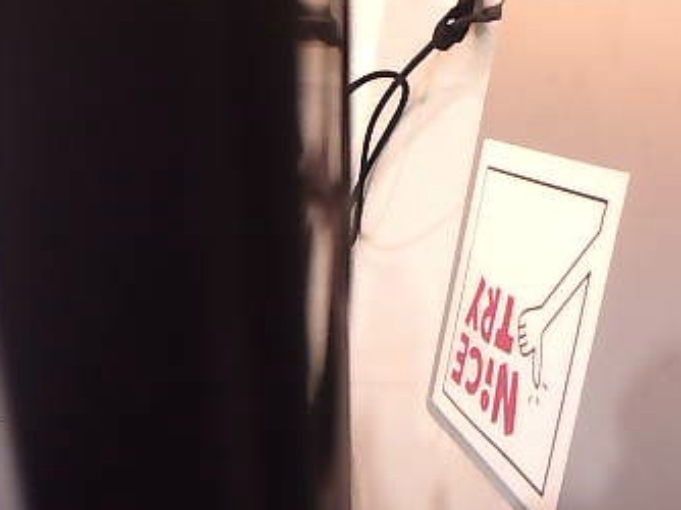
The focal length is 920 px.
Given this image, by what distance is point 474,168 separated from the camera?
306 millimetres

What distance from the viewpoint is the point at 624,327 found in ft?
0.689

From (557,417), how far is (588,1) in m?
0.110

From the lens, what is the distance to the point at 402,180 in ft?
1.465

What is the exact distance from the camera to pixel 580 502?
0.219m

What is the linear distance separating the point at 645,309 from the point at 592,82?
0.066m

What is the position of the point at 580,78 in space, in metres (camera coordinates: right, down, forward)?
(0.064, -0.047, 0.243)

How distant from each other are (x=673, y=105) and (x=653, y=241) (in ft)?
0.100

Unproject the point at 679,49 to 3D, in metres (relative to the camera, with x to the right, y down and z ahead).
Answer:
(0.075, -0.046, 0.202)

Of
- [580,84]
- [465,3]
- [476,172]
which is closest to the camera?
[580,84]

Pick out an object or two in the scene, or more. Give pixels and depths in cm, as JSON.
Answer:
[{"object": "red-lettered sticker", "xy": [527, 329], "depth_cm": 25.5}]

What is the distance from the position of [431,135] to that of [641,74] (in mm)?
201

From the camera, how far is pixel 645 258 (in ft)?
0.673

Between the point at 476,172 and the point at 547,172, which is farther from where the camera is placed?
the point at 476,172

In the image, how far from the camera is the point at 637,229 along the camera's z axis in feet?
0.686

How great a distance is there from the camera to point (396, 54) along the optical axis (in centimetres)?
48.4

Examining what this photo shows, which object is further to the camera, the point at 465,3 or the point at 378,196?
the point at 378,196

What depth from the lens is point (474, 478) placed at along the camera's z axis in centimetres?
32.2
